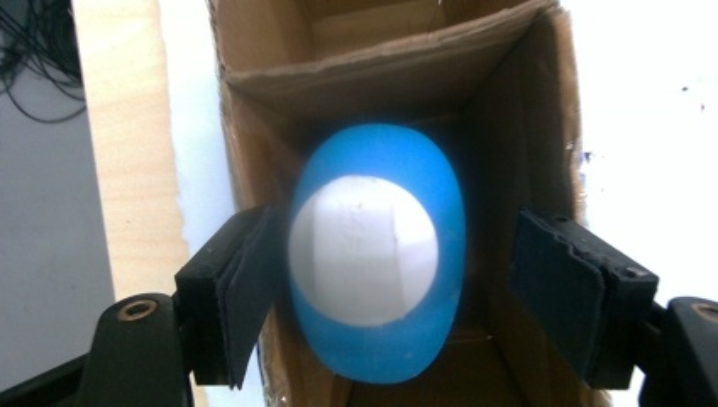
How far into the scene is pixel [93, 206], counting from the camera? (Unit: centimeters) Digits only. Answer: 104.6
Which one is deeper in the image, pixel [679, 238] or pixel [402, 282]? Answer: pixel [679, 238]
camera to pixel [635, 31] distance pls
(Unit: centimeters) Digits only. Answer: 24.9
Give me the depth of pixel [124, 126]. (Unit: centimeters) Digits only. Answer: 31.7
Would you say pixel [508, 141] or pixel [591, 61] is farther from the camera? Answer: pixel [591, 61]
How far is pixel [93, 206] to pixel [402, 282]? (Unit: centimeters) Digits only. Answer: 122.9
